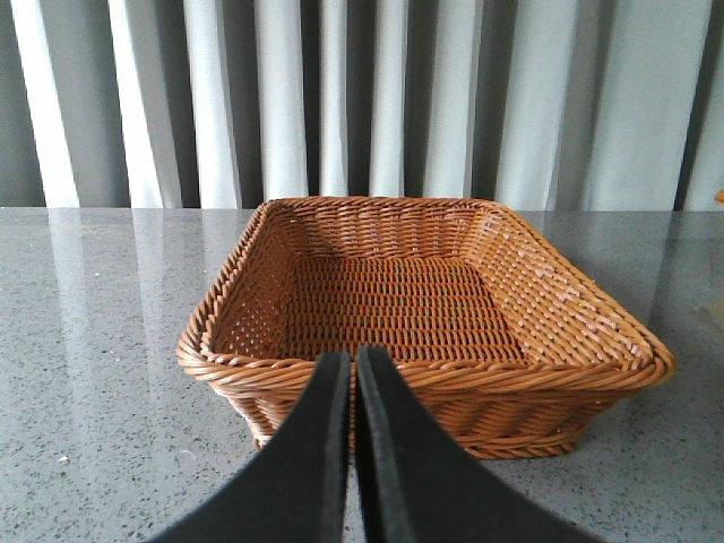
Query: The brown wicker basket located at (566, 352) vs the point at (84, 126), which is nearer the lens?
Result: The brown wicker basket located at (566, 352).
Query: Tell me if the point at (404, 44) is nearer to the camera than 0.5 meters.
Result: Nope.
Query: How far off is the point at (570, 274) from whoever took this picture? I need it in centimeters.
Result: 37.9 centimeters.
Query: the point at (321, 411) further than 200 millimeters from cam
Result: Nope.
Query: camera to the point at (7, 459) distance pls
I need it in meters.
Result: 0.295 meters.
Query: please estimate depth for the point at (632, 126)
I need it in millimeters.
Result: 741 millimeters.
